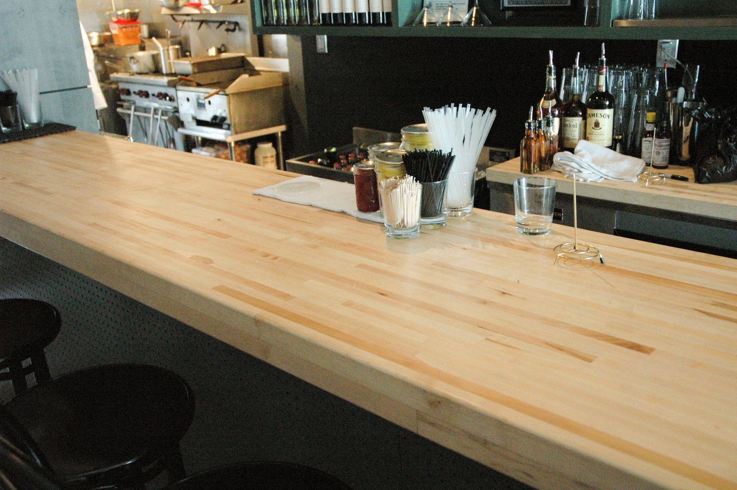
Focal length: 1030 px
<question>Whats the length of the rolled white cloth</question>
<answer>0.27m</answer>
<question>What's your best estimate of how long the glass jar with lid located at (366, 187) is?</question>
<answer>0.12m</answer>
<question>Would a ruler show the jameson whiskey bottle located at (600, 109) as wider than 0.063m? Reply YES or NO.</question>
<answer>YES</answer>
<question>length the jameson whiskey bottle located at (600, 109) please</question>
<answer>0.31m</answer>
